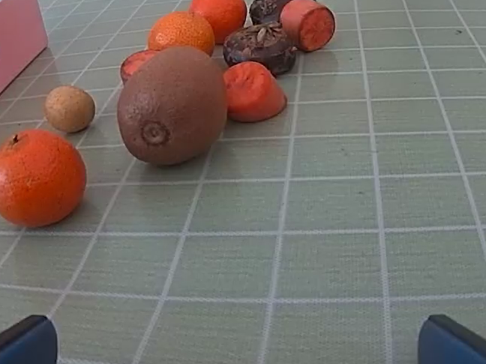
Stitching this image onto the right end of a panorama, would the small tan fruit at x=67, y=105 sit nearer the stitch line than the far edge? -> Yes
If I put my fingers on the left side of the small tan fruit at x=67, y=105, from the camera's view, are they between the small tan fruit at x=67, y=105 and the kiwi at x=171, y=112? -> No
